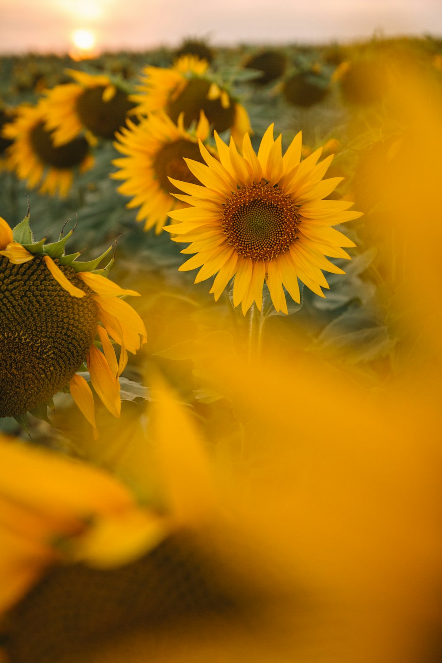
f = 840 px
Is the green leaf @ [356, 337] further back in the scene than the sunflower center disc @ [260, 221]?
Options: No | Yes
Yes

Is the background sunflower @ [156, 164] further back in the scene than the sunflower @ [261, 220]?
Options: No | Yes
Yes

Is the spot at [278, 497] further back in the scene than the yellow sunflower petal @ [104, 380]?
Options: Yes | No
No

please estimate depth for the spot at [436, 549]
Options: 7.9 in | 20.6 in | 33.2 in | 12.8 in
20.6 in

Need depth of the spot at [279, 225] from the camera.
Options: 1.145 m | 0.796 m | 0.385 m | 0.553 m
0.796 m

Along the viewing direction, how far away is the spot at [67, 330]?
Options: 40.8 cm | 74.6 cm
74.6 cm

